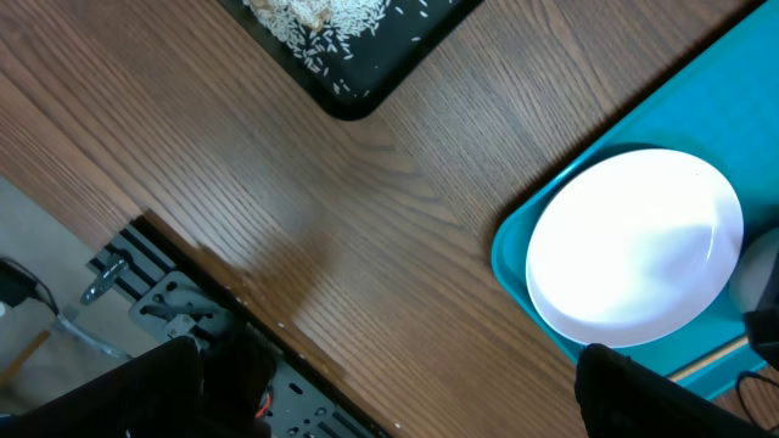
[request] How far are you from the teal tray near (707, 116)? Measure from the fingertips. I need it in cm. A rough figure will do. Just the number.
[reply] 37
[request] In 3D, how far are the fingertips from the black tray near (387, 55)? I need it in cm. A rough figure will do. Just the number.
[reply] 26
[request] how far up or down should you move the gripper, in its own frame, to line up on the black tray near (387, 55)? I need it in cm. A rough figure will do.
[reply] 5 up
